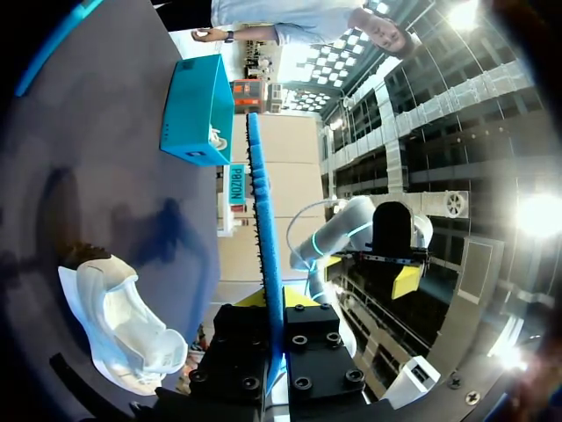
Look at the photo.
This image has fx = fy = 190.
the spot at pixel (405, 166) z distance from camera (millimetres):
4240
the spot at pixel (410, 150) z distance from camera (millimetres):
4116
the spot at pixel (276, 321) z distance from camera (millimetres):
67
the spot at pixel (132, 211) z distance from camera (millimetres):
291
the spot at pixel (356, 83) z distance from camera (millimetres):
5506
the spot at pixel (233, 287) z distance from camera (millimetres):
2211
